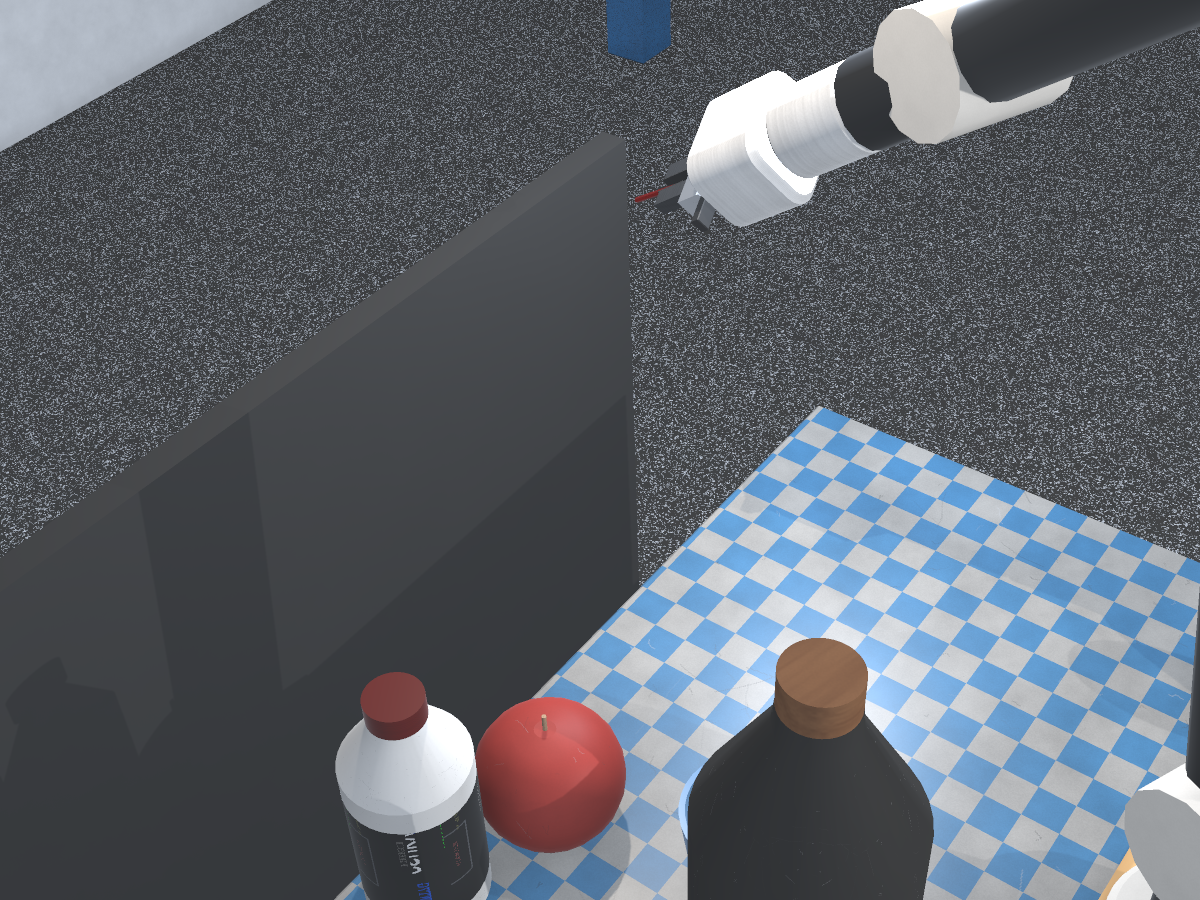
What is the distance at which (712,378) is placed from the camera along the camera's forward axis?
2.56 m

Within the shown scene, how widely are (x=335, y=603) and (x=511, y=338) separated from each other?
0.702ft

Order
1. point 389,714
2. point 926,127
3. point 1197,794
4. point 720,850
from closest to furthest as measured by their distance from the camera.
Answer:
point 720,850 < point 1197,794 < point 389,714 < point 926,127

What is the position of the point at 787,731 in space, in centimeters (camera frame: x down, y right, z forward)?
(9.3, 6.2, 51.6)

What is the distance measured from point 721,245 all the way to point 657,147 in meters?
0.37

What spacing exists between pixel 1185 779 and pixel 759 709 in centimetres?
27.7

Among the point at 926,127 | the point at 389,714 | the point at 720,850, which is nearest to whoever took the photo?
the point at 720,850

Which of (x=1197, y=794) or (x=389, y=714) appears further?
(x=389, y=714)

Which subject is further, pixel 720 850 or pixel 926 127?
pixel 926 127

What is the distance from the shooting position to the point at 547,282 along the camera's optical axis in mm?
1076

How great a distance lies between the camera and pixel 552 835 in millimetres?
791

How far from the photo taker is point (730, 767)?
546mm

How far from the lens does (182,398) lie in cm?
257.7

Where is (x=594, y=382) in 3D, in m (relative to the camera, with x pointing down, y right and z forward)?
(-0.051, -0.004, 1.181)

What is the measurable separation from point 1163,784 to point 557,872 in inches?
12.31

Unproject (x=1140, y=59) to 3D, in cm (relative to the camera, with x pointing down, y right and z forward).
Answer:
(-83.0, 114.9, 332.7)

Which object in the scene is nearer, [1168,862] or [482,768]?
[1168,862]

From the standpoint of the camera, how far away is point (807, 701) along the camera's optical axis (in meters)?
0.50

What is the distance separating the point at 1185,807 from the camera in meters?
0.66

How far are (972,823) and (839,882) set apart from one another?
333mm

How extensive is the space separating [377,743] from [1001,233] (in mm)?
2344

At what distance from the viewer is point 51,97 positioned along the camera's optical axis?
3273 millimetres

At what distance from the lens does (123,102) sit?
335.4 cm
